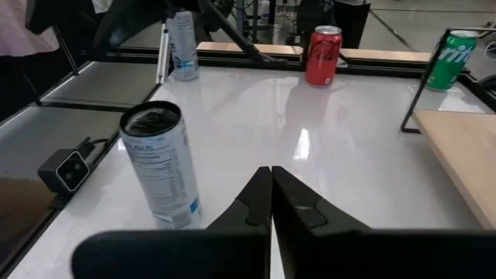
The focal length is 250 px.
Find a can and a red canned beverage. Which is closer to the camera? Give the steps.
Can: pixel (153, 136), depth ≈ 20.6 cm
Red canned beverage: pixel (326, 39), depth ≈ 52.6 cm
Compare the depths: 20.6 < 52.6
Answer: can
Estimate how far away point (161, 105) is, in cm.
23.6
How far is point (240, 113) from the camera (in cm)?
51.1
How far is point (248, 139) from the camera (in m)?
0.45
